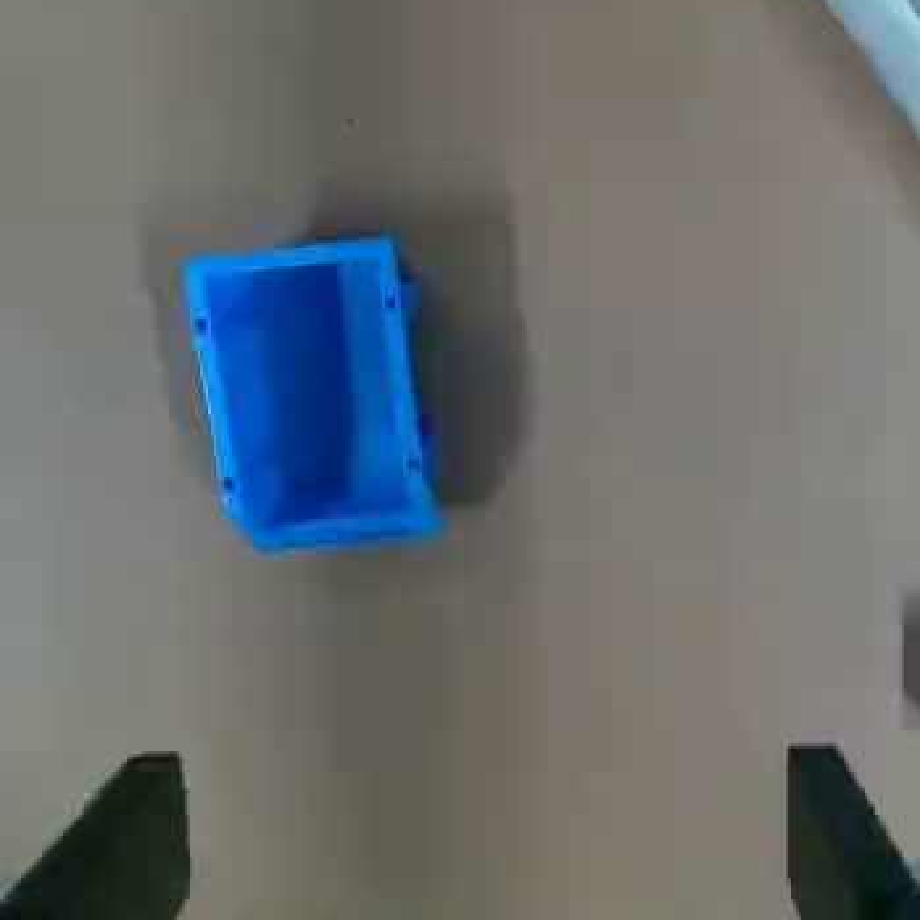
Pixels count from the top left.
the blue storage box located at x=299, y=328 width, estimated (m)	0.111
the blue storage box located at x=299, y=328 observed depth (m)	0.618
